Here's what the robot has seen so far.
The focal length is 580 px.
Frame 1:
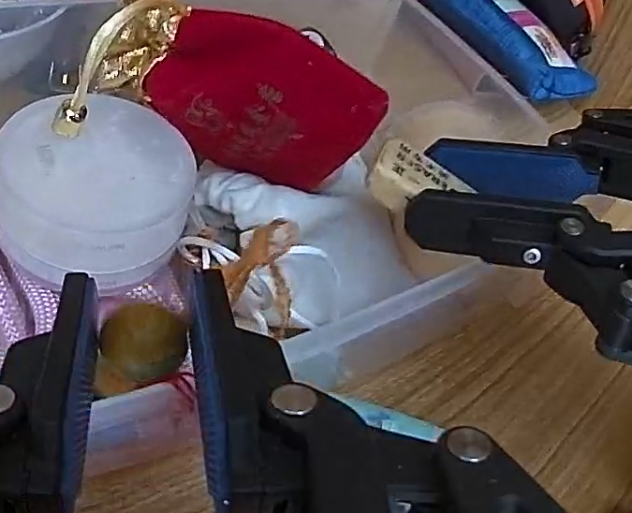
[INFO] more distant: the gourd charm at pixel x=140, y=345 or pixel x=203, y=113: Pixel x=203, y=113.
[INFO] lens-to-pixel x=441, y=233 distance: 16.3cm.
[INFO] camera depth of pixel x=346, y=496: 6.9cm.
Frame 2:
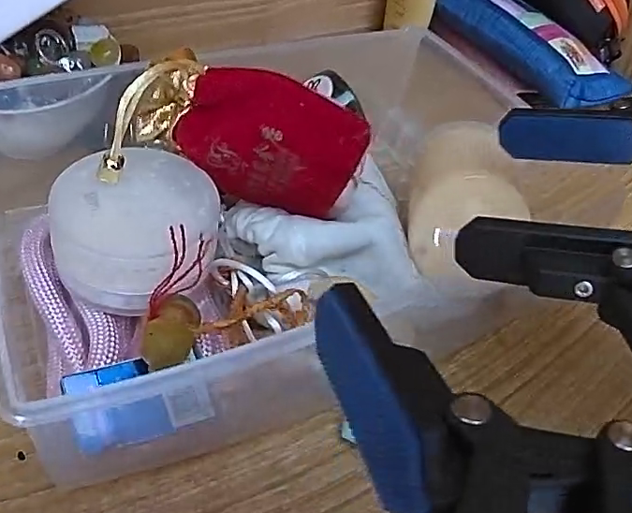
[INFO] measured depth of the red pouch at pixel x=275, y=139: 19.4cm.
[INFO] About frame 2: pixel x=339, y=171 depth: 19.6cm.
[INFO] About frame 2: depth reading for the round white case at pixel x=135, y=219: 19.5cm.
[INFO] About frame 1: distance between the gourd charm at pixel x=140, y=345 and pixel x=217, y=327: 2.7cm.
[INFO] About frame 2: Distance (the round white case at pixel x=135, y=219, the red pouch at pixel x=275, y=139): 5.7cm.
